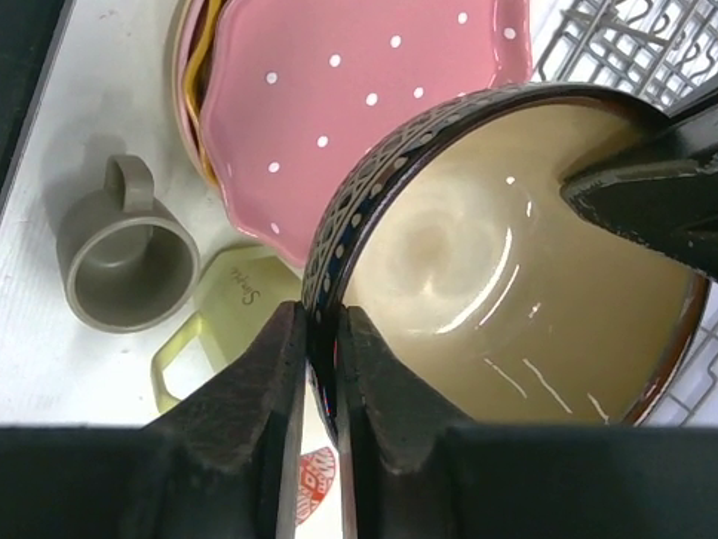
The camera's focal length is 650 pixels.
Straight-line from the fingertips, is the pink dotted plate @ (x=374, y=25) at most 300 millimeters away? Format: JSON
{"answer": true}

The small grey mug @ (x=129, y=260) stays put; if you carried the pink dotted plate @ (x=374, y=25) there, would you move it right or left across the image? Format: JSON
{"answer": "left"}

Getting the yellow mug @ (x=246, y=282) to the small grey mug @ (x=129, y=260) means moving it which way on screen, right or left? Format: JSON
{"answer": "left"}

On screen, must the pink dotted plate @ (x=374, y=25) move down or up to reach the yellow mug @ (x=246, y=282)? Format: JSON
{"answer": "down"}

